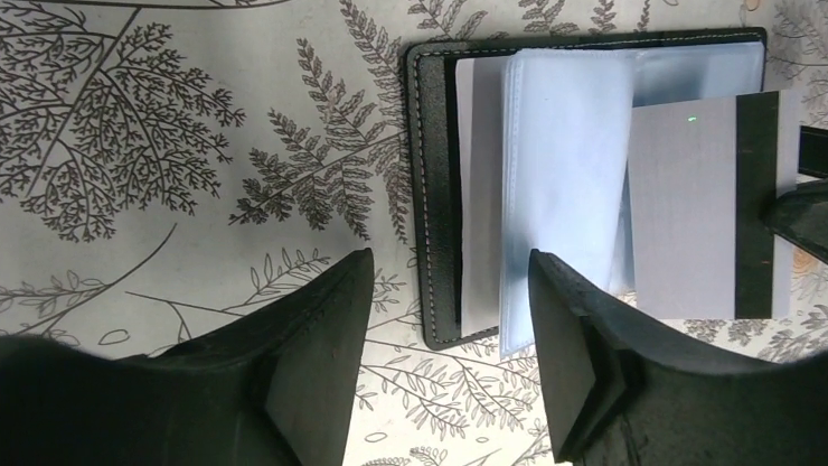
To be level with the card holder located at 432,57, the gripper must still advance 4 centimetres.
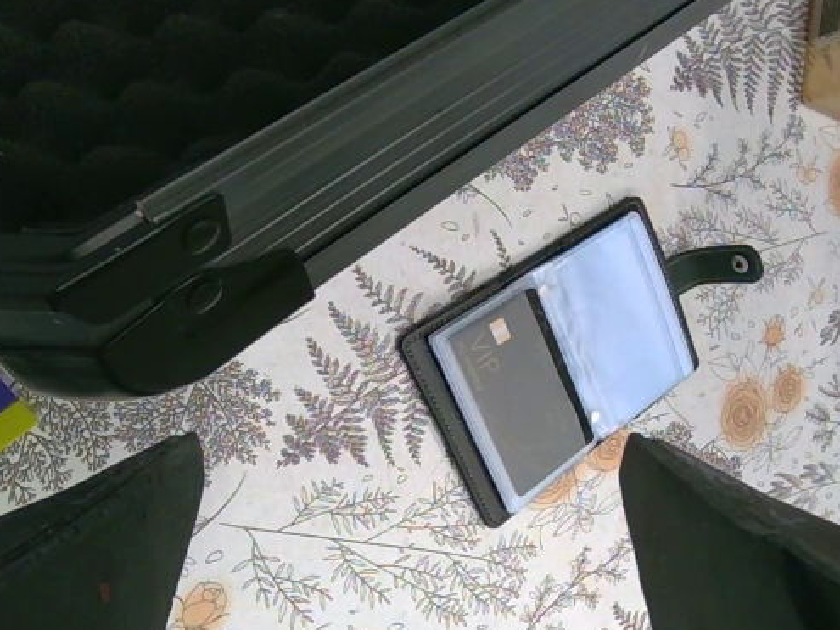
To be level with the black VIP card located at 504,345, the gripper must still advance 14 centimetres.
